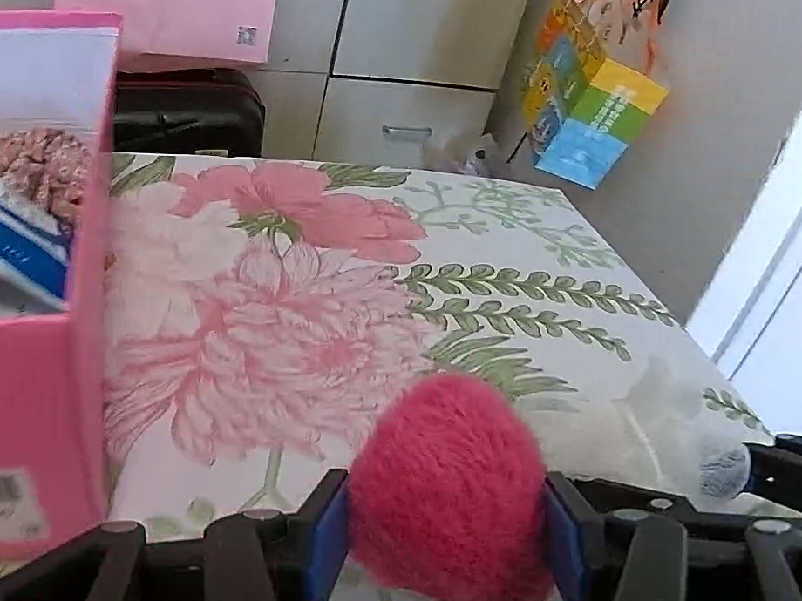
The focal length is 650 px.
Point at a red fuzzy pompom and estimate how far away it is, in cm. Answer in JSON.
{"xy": [451, 494], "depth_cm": 13.0}
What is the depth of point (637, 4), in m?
0.801
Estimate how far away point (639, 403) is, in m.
0.233
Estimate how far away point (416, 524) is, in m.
0.130
